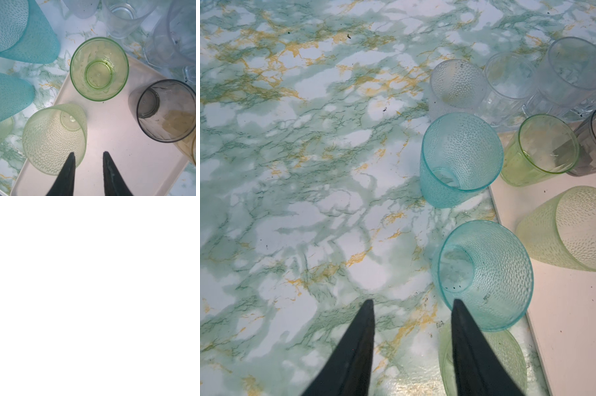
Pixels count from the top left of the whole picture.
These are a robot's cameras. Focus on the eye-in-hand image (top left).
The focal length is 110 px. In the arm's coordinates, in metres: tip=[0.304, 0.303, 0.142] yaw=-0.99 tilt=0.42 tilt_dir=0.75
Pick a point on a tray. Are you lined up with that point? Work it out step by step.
Tray: pixel (109, 127)
Spot straight below the gripper: (91, 118)
Gap right in the image ≈ 0.035 m
Gap up in the image ≈ -0.017 m
Image right, in the arm's axes = (cos(yaw), sin(yaw)) = (cos(-0.99), sin(-0.99)) = (0.549, -0.836)
Image up, in the arm's axes = (-sin(yaw), cos(yaw)) = (0.836, 0.549)
Move = gap right × image right + gap up × image up = 0.035 × (0.549, -0.836) + (-0.017) × (0.836, 0.549) = (0.005, -0.039) m
New position = tip + move = (0.304, 0.303) + (0.005, -0.039) = (0.309, 0.264) m
Distance to move = √(0.005² + (-0.039)²) = 0.039 m
Lined up (within 0.02 m)? 0.039 ≥ 0.02, so no
